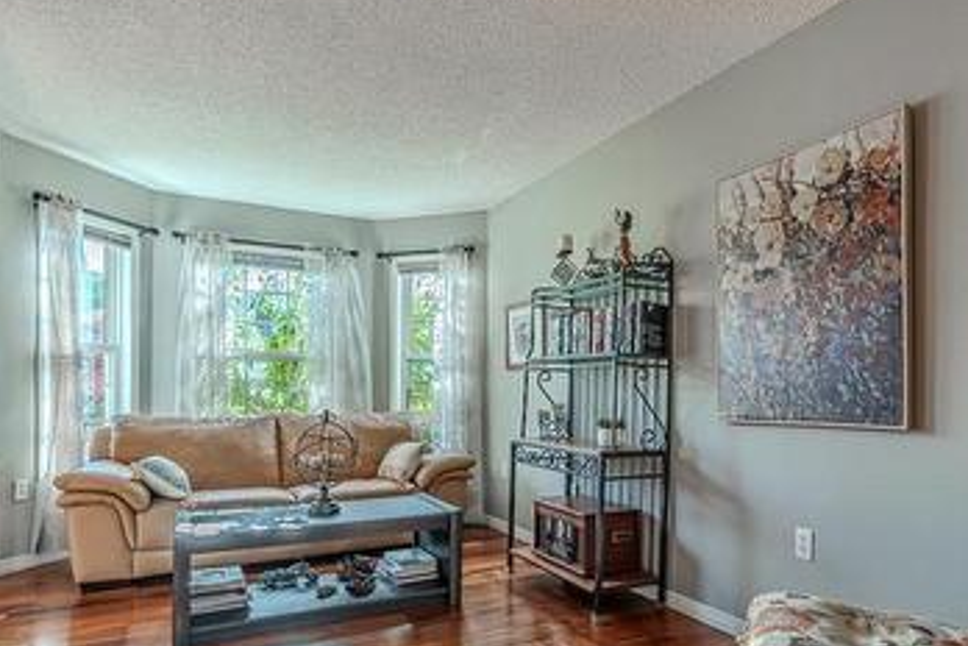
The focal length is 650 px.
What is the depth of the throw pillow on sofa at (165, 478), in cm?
340.0
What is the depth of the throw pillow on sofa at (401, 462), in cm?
410.9
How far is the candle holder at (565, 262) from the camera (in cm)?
354.1
